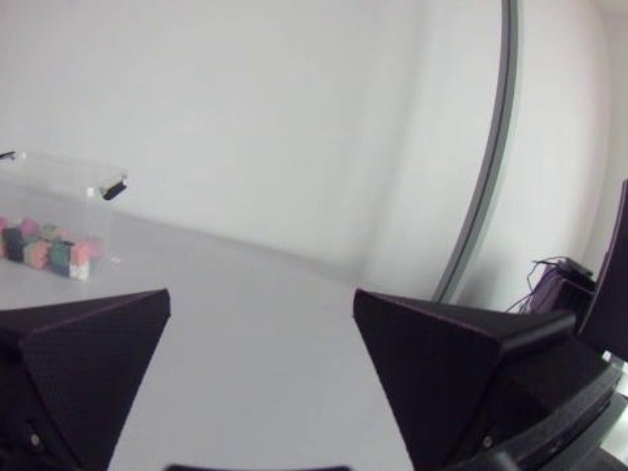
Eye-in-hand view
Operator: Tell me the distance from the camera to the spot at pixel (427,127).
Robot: approx. 81.4cm
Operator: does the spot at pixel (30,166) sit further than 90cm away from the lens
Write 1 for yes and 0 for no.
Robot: 0
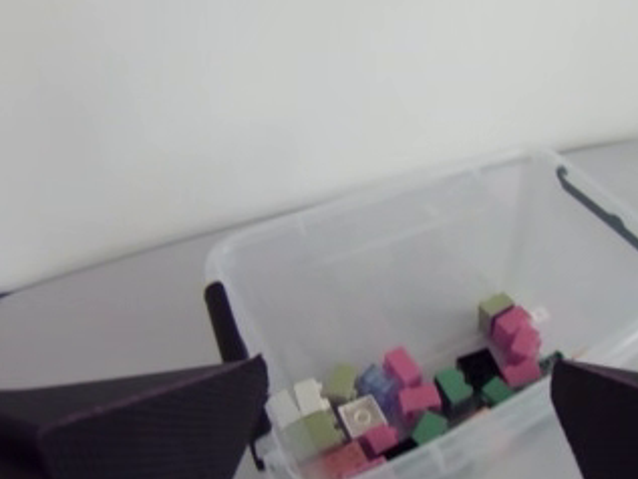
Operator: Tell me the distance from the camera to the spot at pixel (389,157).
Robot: approx. 61.2cm
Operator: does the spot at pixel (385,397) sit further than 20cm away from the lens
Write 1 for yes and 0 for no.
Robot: 1
